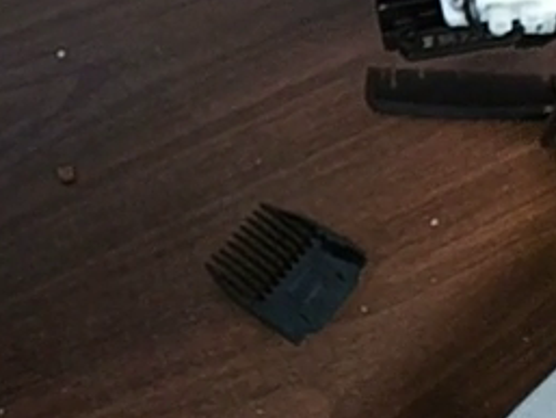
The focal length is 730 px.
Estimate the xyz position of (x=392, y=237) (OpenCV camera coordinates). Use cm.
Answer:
(5.4, 1.3, 34.2)

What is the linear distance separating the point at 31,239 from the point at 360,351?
0.163 meters

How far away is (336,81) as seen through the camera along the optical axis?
37.0 cm

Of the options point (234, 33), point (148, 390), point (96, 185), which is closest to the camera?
point (148, 390)

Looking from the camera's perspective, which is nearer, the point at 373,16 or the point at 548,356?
the point at 548,356

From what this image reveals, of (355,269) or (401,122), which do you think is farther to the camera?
(401,122)

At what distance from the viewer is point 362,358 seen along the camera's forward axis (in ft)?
1.055

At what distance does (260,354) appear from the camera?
0.321 m

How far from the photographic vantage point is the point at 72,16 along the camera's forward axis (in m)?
0.380

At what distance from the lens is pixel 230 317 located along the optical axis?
326 mm

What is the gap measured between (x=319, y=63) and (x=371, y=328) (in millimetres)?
139

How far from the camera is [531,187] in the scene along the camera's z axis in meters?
0.353

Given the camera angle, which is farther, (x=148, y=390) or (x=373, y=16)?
(x=373, y=16)

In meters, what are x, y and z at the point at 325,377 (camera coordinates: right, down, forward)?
(0.021, 0.075, 0.318)

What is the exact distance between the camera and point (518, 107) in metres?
0.365

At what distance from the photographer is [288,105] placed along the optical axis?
1.196 feet

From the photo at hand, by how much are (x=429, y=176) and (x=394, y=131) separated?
0.029 meters

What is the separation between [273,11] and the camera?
1.262 ft

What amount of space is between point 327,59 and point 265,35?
0.118 ft

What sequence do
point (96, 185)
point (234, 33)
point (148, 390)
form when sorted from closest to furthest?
1. point (148, 390)
2. point (96, 185)
3. point (234, 33)

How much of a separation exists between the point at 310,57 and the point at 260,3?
4.3cm

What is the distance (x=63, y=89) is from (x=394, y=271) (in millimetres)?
190

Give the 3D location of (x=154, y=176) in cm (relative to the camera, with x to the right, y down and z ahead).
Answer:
(-6.0, -1.6, 34.8)
